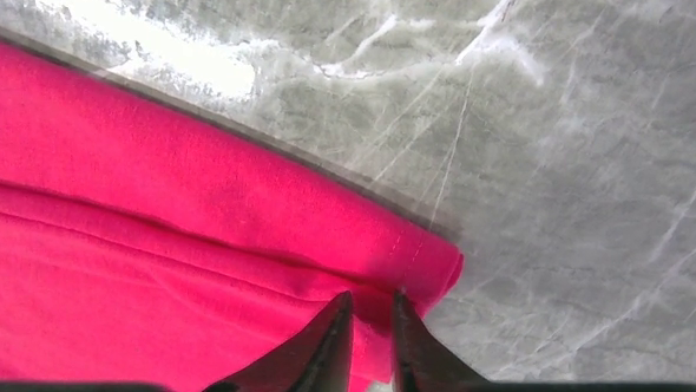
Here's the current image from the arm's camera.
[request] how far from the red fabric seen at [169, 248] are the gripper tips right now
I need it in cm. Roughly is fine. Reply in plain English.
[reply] My estimate: 7 centimeters.
